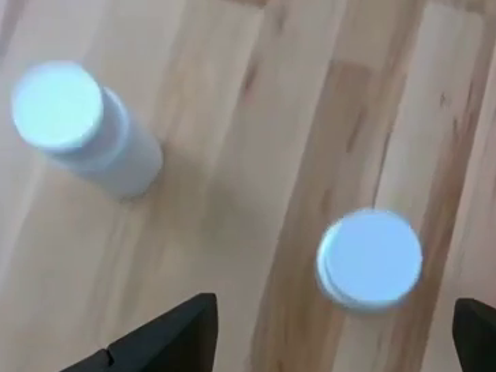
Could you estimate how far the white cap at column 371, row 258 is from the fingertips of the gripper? Approx. 2.2 inches.
